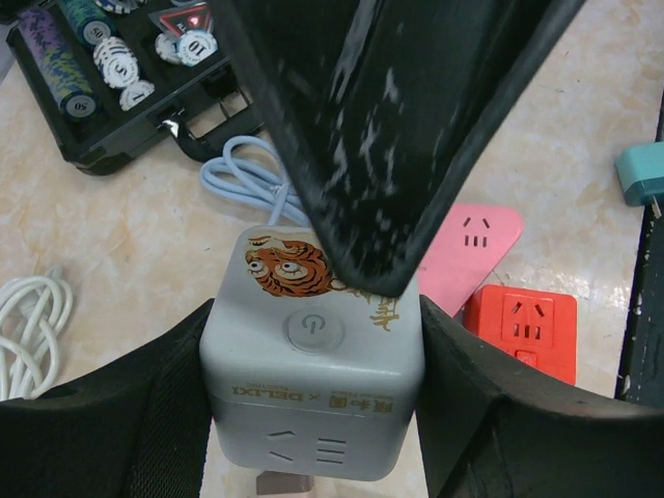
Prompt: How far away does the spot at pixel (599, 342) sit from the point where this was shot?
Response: Around 14.0 inches.

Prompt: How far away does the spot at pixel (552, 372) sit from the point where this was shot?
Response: Around 10.8 inches.

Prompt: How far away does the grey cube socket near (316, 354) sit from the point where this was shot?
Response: Around 4.1 inches.

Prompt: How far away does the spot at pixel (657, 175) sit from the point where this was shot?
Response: Around 14.2 inches.

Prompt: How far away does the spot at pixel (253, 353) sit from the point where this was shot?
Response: Around 4.1 inches.

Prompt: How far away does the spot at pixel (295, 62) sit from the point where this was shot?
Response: Around 2.5 inches.

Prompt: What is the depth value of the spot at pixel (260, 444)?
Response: Around 4.8 inches.

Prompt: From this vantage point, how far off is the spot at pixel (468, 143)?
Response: Around 2.7 inches.

